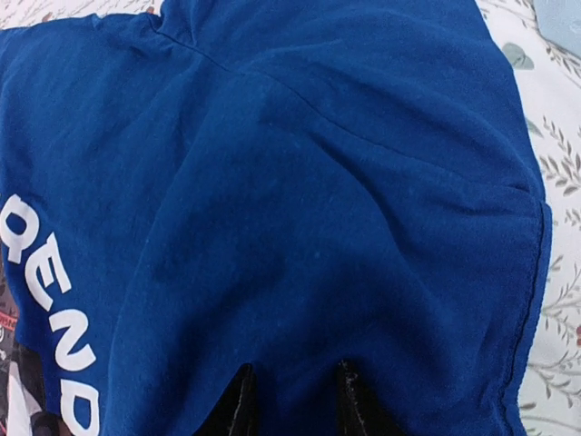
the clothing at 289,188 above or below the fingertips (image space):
above
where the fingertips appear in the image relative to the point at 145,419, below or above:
above
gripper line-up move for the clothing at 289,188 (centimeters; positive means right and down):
[-0.2, -5.1]
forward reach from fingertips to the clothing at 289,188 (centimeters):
3.7
